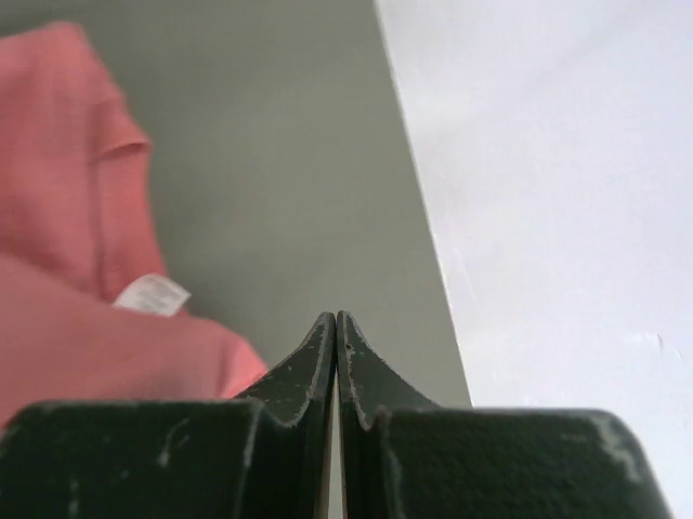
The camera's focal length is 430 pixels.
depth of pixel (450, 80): 30.8 centimeters
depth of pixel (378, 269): 32.5 centimeters
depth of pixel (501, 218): 34.4 centimeters
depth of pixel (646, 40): 23.2 centimeters
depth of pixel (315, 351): 10.3 centimeters
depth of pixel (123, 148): 17.7 centimeters
